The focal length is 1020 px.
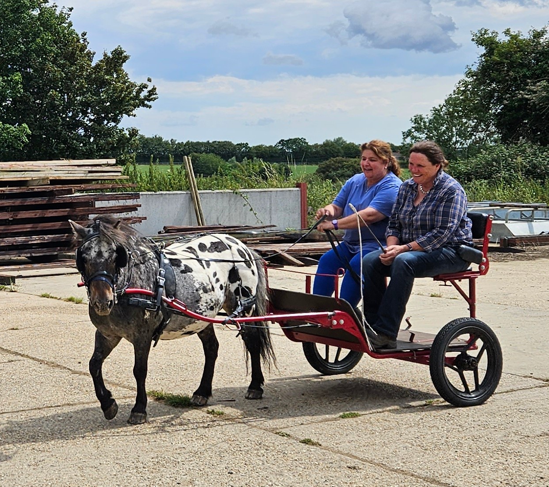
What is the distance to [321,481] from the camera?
5104mm

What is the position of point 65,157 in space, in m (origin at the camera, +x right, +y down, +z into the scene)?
(-9.10, -3.77, 45.53)

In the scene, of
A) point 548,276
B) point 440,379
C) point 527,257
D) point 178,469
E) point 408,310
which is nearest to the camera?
point 178,469

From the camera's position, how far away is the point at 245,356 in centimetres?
778

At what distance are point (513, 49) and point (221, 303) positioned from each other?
34.0m

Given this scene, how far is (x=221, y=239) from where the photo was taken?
276 inches

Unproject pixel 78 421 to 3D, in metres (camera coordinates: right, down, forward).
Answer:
(-1.23, 1.12, 6.56)

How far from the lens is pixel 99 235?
601 centimetres

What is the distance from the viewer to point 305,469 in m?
5.33

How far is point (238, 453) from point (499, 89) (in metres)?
34.7

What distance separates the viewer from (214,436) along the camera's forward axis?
20.0ft

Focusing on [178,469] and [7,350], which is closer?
[178,469]

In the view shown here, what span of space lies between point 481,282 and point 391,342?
839cm

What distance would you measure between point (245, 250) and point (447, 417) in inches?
69.9

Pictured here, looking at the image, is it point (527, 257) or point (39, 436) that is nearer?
point (39, 436)

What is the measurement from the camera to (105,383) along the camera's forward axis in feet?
25.4

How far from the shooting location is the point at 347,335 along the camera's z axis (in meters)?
7.05

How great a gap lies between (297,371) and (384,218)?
1.53 m

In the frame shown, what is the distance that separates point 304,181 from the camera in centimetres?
2894

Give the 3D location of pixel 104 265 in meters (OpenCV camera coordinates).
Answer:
(-0.97, 0.13, 5.99)

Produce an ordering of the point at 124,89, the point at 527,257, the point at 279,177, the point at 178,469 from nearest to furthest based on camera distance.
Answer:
the point at 178,469
the point at 527,257
the point at 279,177
the point at 124,89

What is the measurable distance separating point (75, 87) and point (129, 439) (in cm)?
4201

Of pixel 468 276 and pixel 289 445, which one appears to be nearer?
pixel 289 445
